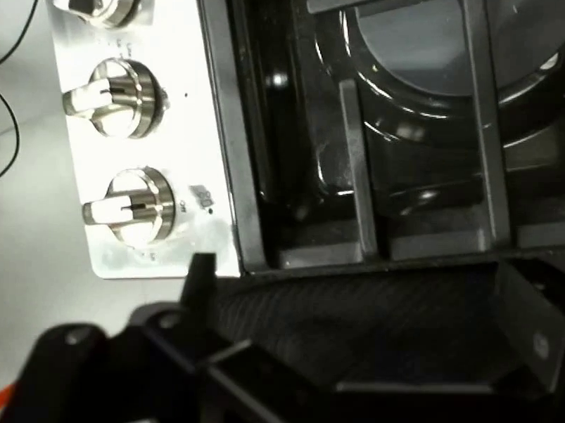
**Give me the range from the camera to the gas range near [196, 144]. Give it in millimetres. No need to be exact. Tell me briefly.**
Roughly 309 mm.

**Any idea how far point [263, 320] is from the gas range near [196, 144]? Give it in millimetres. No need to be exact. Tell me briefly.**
The distance is about 118 mm.

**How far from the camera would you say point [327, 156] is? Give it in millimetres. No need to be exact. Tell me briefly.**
I'd say 322 mm.

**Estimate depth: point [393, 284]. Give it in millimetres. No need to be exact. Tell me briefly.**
I'd say 299 mm.

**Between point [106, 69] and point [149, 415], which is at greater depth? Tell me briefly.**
Looks like point [106, 69].

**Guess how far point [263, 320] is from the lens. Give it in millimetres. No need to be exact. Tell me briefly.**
That's 327 mm.

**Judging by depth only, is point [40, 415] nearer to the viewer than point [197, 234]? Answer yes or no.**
Yes.

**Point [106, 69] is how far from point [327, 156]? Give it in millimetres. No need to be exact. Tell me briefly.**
It's about 145 mm.

